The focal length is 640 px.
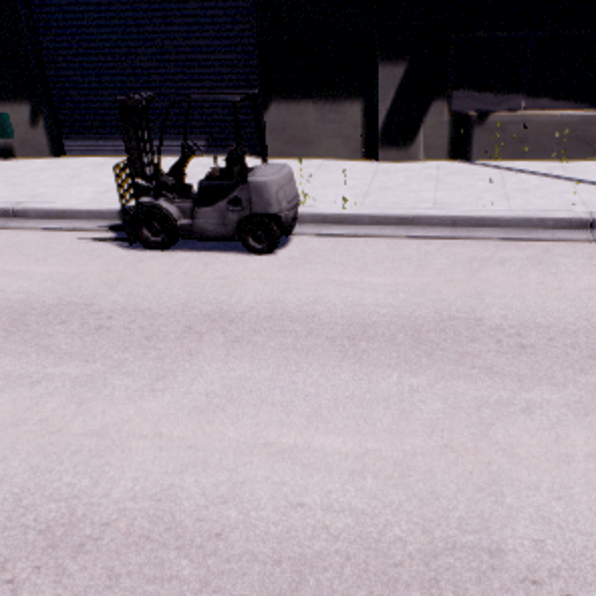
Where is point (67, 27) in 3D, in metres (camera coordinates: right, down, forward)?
(-4.87, -5.71, 15.03)

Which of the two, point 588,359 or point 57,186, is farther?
point 57,186

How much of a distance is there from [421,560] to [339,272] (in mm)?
5435

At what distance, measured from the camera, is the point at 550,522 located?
4498 millimetres

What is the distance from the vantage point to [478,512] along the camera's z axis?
4653 mm

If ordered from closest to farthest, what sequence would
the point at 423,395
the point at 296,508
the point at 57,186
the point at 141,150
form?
1. the point at 296,508
2. the point at 423,395
3. the point at 141,150
4. the point at 57,186

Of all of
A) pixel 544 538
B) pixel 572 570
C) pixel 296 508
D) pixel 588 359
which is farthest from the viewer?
pixel 588 359

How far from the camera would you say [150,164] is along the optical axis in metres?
10.7

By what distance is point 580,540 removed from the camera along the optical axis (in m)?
4.31

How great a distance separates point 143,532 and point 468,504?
2.46 meters

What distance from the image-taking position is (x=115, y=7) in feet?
48.0

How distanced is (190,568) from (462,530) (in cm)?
196

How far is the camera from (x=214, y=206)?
9.94 meters

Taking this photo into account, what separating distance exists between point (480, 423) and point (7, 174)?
12560mm

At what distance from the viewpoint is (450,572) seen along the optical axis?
415 centimetres

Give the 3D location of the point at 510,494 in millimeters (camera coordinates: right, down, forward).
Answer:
(1679, 1551, 4808)

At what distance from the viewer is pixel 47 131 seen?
15.8 meters

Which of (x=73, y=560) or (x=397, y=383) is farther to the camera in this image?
(x=397, y=383)

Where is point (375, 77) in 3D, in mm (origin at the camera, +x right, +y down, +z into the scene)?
(1643, -4394, 13565)

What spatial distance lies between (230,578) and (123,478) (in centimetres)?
152

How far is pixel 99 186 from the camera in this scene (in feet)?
44.0

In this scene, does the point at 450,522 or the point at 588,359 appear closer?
the point at 450,522

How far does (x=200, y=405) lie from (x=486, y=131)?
9.94 metres
